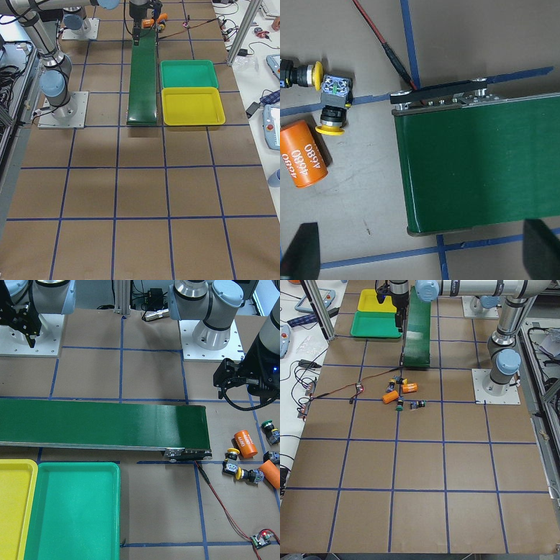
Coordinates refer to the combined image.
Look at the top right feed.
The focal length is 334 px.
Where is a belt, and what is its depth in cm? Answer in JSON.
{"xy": [506, 158], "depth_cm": 39.9}
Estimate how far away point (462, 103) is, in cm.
39.5
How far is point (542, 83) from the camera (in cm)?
45.5
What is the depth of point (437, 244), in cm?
49.4
